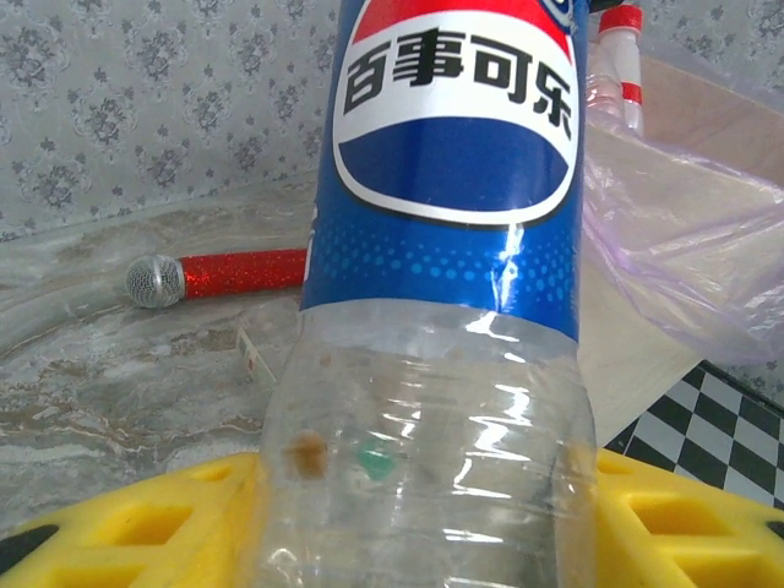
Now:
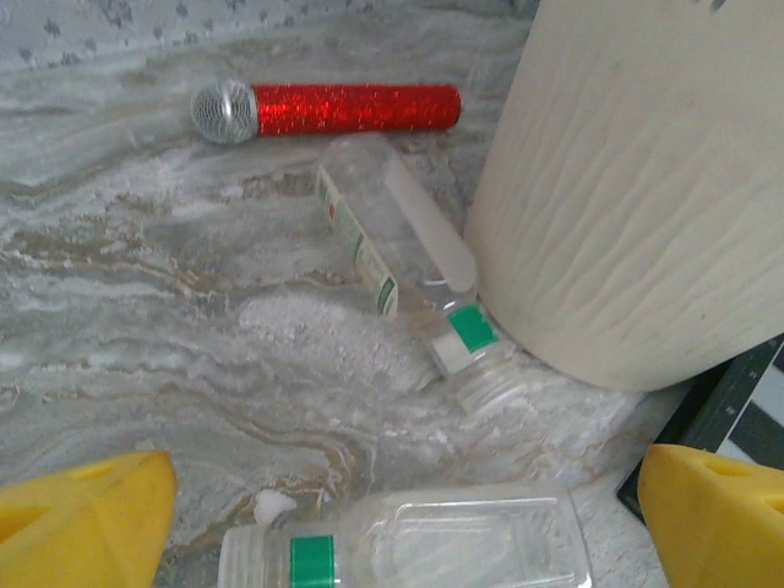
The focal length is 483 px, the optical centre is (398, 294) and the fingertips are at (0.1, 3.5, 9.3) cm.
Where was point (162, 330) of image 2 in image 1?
[92, 488]
